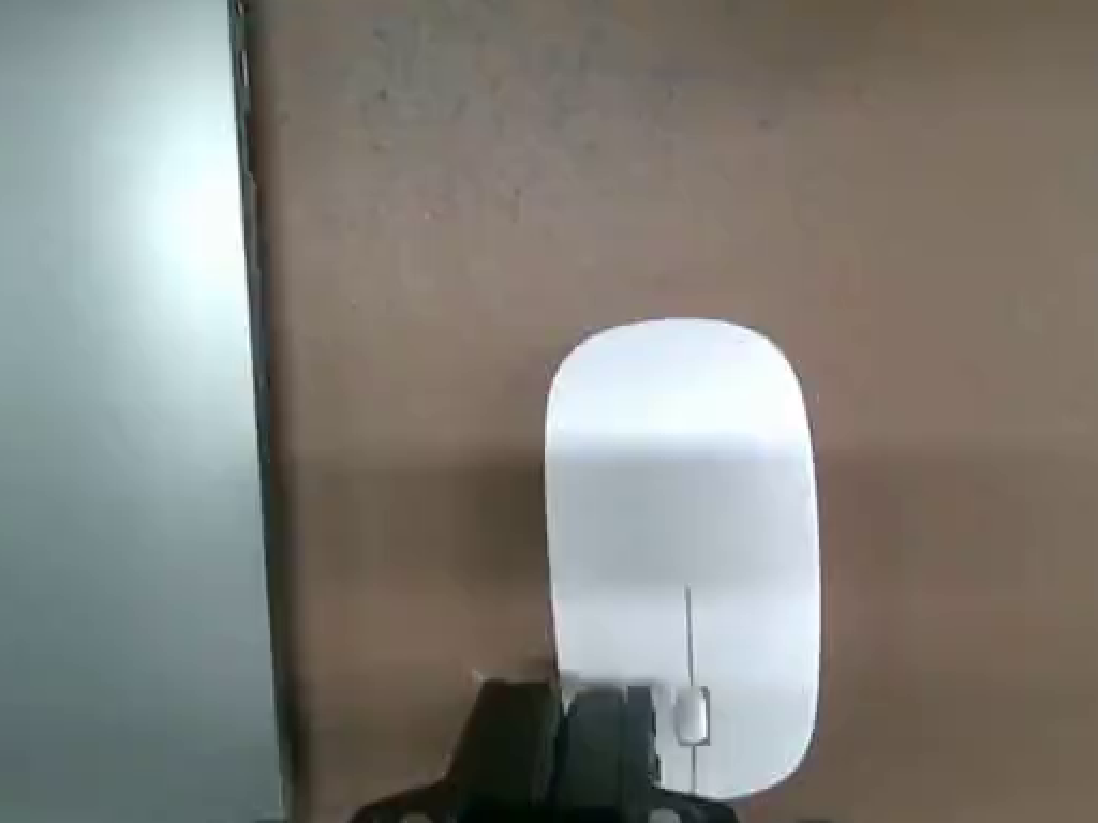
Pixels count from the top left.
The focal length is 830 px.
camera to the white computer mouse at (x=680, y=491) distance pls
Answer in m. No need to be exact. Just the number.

0.18

